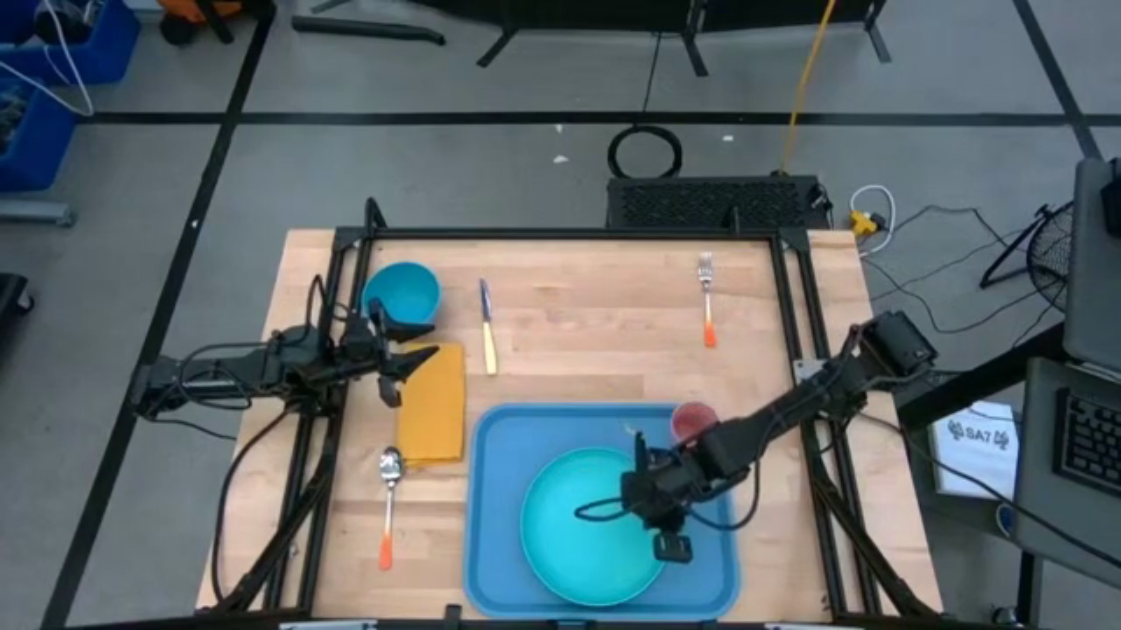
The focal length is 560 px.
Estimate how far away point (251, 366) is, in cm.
85.8
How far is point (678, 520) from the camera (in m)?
0.838
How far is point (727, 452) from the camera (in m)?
0.715
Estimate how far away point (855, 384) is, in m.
0.641
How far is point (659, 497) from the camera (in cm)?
71.6
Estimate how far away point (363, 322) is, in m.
0.829
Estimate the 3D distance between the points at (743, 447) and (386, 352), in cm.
55.0
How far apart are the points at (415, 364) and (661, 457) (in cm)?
42.0
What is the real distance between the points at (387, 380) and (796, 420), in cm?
56.5
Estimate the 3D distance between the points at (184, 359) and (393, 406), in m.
0.336
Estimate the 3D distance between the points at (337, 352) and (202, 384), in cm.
22.3
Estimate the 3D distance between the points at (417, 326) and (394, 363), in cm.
7.9
